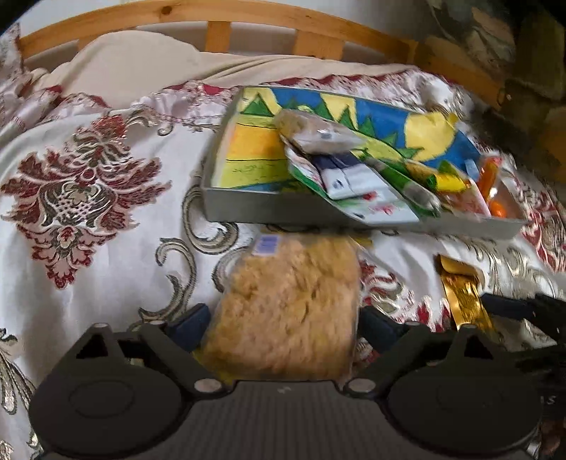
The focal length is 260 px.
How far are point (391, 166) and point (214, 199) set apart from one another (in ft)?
0.536

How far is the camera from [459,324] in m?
0.167

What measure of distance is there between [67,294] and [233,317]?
0.384 feet

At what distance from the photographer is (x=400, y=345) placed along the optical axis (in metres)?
0.078

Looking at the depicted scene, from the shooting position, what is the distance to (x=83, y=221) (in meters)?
0.164

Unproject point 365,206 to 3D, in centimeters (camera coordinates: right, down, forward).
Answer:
(5.4, -2.7, 17.2)

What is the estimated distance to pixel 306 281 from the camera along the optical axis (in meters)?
0.141

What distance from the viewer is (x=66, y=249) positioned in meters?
0.144

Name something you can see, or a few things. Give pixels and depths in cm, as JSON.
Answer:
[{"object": "gold packet", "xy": [463, 294], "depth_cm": 18.0}, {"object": "beige pillow", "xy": [149, 67], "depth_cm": 29.0}, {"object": "grey cardboard tray", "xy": [269, 211], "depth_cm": 19.6}]

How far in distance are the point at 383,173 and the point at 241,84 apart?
283 mm

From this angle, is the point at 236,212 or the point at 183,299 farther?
the point at 236,212

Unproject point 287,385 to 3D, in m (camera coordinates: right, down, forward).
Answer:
(0.000, 0.036, 0.060)

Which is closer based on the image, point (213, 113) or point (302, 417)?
point (302, 417)

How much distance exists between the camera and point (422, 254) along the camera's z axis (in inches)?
7.85

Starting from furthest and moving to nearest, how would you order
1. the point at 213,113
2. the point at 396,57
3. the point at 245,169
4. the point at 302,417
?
the point at 396,57, the point at 213,113, the point at 245,169, the point at 302,417

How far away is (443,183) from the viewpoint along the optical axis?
19.7 centimetres

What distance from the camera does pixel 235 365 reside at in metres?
0.112
